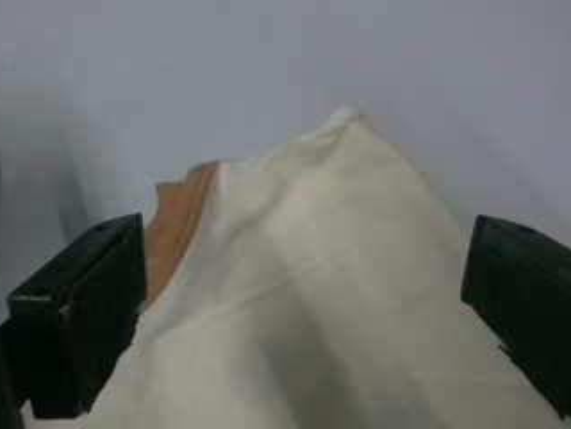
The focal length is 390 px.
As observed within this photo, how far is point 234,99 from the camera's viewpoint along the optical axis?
205mm

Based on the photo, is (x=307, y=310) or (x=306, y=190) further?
(x=306, y=190)

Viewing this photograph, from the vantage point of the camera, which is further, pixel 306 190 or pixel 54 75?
pixel 54 75

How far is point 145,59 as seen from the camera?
226mm

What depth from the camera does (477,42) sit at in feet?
0.683

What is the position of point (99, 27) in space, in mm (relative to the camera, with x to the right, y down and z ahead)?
(-122, -122, 245)

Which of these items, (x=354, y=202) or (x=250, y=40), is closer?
(x=354, y=202)

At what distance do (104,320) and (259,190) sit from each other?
0.112 meters

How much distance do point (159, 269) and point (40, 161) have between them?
104mm

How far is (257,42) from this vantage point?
22.4 cm

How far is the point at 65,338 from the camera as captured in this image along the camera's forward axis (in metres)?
0.060

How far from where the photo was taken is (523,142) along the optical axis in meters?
0.177

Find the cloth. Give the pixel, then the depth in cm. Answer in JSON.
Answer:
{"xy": [316, 304], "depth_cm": 15.1}

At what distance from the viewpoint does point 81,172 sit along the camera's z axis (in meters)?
0.192

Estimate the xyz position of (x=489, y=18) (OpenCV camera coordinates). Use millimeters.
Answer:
(111, -106, 215)

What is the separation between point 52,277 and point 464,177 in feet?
0.527

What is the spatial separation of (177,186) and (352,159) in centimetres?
8.0

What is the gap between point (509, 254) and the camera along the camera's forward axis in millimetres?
82
